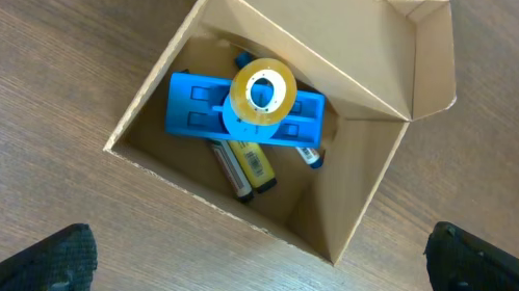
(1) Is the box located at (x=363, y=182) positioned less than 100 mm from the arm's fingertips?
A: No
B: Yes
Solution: A
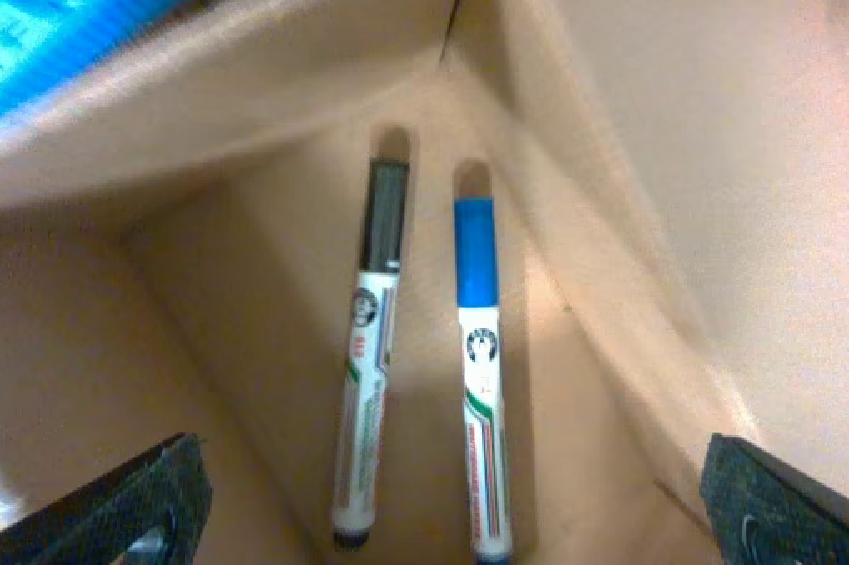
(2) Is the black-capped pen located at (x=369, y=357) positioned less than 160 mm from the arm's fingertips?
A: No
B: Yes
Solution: B
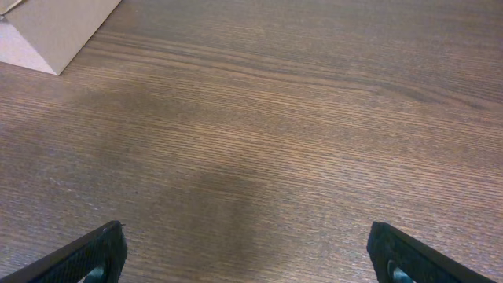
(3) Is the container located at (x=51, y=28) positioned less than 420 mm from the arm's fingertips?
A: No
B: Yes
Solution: B
